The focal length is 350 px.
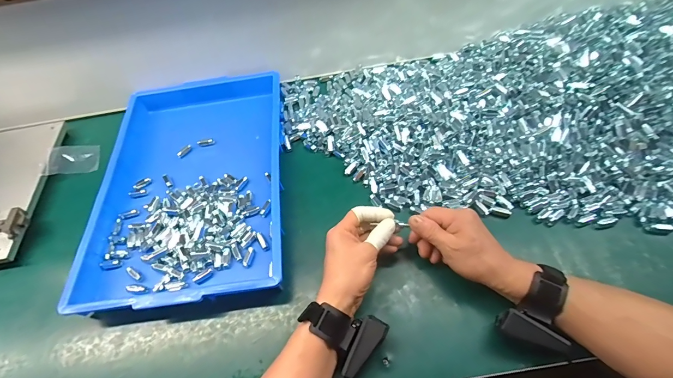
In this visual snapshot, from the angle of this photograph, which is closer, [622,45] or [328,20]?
[622,45]

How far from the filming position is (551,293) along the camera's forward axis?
377 millimetres

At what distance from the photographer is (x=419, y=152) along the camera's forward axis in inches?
21.14

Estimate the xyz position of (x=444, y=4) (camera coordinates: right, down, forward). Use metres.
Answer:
(0.208, -0.358, 0.669)

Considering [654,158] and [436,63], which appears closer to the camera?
[654,158]

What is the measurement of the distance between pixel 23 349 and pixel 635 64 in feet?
3.194

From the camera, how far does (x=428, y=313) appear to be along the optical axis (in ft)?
1.438

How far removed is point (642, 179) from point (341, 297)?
46.3 centimetres

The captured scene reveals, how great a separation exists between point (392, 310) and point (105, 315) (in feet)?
1.291

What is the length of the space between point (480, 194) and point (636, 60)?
0.322 meters

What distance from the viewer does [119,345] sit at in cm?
45.5

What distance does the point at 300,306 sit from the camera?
456 millimetres

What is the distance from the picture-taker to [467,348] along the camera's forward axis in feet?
1.352

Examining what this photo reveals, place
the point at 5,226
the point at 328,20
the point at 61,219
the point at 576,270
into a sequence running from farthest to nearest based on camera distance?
the point at 328,20, the point at 61,219, the point at 5,226, the point at 576,270

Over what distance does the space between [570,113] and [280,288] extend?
495 millimetres

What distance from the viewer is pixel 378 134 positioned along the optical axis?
0.561 metres

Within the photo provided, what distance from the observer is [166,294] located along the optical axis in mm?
444

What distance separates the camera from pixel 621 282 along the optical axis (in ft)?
1.486

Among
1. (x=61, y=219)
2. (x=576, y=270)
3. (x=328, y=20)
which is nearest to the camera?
(x=576, y=270)

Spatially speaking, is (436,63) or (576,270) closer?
(576,270)

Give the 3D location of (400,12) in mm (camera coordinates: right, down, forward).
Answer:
(128, -355, 696)

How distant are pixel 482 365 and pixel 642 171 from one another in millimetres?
365

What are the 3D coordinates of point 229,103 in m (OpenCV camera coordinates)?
(-0.205, -0.164, 0.661)
